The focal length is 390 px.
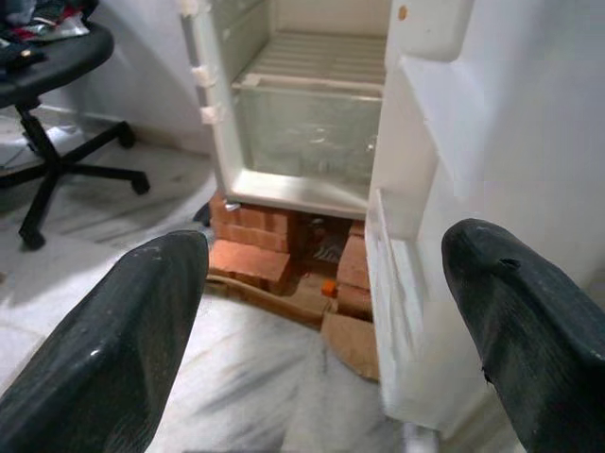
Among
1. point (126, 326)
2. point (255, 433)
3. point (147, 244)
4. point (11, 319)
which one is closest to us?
point (126, 326)

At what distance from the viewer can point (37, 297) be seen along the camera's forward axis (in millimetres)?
967

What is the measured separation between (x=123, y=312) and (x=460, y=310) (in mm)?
75

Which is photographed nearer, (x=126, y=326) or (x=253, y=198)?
(x=126, y=326)

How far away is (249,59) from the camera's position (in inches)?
31.68

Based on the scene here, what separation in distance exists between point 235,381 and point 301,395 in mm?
142

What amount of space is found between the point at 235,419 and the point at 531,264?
81.0 cm

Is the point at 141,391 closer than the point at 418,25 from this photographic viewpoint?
Yes

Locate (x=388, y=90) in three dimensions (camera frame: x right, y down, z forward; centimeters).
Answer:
(10.6, -18.0, 50.2)

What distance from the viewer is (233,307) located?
94.0 centimetres

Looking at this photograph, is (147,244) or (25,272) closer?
(147,244)

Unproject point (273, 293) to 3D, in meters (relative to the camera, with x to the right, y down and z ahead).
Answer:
(-0.080, 0.161, 0.942)

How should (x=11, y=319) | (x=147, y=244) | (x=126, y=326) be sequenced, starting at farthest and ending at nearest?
(x=11, y=319) > (x=147, y=244) > (x=126, y=326)

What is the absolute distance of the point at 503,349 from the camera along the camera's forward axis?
74 mm

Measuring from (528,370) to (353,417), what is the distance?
78.5 cm

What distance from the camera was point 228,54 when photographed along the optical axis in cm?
72.8

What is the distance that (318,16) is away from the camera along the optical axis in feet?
2.903

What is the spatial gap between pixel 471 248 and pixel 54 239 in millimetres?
1286

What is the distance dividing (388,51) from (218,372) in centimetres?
70.3

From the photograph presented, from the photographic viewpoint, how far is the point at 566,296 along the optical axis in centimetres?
6.3

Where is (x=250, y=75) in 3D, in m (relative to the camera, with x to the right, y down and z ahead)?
(-0.110, -0.298, 0.749)

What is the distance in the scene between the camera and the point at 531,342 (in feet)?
0.212

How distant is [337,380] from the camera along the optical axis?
81.5cm
